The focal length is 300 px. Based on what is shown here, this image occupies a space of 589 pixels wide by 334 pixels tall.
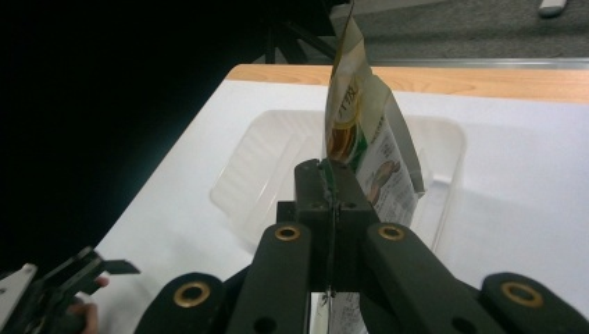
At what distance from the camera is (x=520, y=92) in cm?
33.7

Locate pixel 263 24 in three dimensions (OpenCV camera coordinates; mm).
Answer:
(-146, -676, 1434)

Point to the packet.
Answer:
(361, 132)

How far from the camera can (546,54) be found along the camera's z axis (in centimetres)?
103.4

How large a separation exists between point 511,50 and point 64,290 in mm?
1431

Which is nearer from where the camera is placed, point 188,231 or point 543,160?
point 543,160

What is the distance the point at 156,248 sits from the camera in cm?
47.1

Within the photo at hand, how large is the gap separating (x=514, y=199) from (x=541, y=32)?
1.20 metres

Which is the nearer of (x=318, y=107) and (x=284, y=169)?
(x=284, y=169)

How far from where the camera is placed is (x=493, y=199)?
0.896 feet

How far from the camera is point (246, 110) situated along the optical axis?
0.55 metres

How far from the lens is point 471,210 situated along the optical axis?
0.28 m

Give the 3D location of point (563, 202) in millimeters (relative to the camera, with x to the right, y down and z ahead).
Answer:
(222, 29, 247)

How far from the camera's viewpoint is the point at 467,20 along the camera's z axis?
128.5cm

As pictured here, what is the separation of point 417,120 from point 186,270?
1.150ft

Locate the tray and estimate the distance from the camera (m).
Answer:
(264, 167), 0.378 m

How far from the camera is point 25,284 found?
30.0 cm

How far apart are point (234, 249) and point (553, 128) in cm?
37.0
